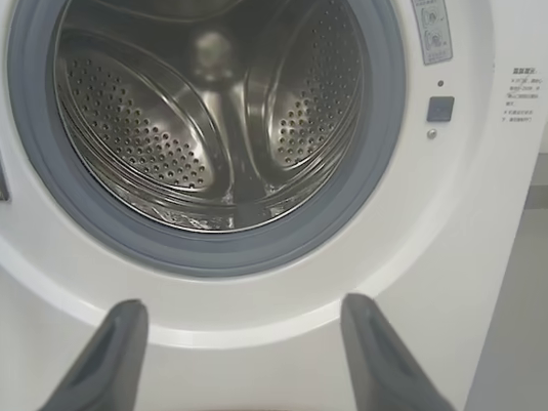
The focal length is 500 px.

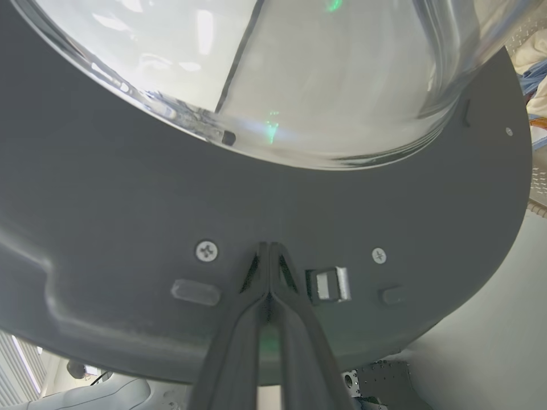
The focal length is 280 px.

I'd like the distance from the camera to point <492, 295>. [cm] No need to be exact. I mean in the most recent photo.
47 centimetres
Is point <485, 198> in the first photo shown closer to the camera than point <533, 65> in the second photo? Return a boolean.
false
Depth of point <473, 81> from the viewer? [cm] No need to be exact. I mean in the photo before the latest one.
44 centimetres
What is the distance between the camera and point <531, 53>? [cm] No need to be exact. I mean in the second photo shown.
35 centimetres
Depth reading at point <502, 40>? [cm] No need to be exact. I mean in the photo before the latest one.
42 centimetres
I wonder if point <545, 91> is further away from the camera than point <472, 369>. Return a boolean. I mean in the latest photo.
false
